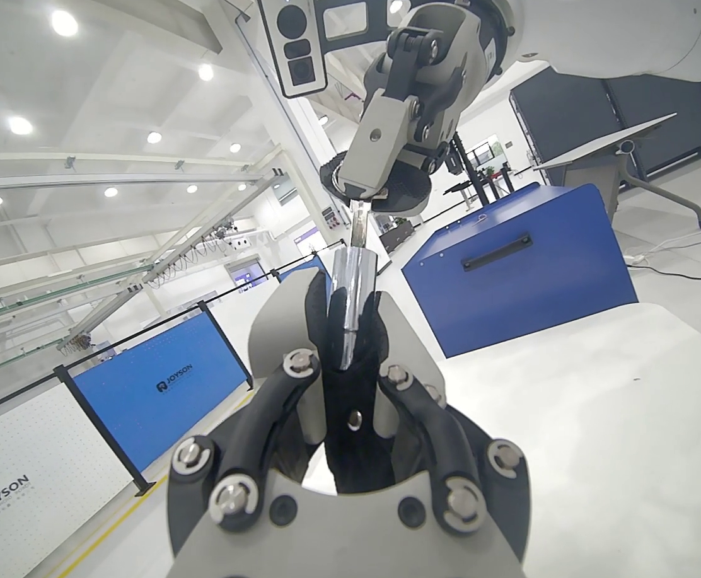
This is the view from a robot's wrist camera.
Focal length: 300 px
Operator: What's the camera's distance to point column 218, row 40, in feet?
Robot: The camera is 13.1 feet from point column 218, row 40.
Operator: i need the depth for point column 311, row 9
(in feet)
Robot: It's 0.6 feet away.
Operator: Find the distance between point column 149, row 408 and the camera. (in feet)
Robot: 9.3 feet from the camera.
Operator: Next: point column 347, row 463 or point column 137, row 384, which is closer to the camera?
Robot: Looks like point column 347, row 463.
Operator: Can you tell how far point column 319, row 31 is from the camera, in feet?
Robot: That's 0.6 feet.
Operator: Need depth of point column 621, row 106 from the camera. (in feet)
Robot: It's about 9.6 feet away.
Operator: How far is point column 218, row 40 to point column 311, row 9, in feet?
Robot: About 17.3 feet.
